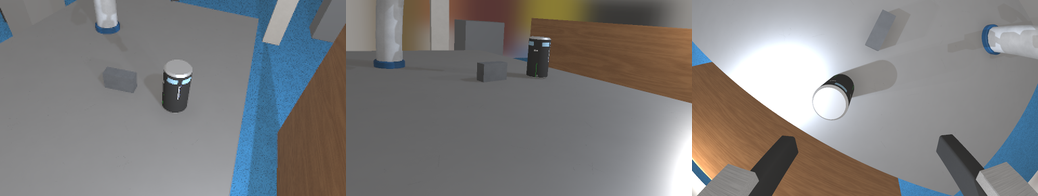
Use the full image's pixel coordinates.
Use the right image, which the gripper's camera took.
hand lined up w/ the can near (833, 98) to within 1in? nope
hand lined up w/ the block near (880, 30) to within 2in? nope
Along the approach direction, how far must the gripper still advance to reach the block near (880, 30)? 21.6cm
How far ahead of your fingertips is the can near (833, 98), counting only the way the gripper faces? 14.8cm
